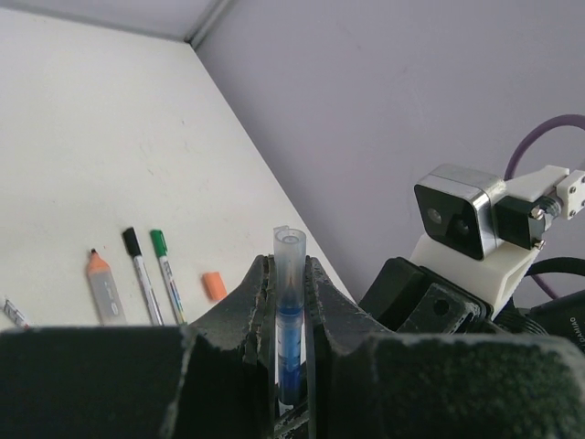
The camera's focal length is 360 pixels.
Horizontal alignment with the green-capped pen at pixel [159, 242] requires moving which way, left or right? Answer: left
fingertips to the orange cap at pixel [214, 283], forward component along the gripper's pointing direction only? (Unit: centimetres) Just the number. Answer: 17.5
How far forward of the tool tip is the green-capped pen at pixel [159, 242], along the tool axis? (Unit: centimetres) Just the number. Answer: 20.4
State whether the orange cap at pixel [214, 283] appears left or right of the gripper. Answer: left
